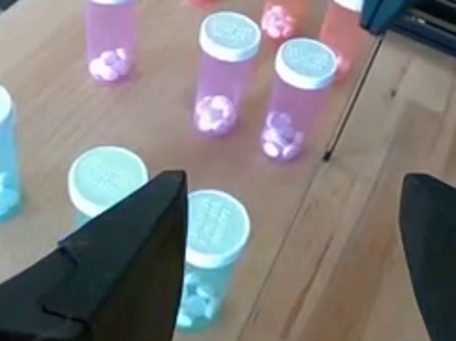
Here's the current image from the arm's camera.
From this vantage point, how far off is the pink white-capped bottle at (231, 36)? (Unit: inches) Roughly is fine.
It's roughly 11 inches from the lens.

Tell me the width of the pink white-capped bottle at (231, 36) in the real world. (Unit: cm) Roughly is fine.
Close to 2 centimetres.

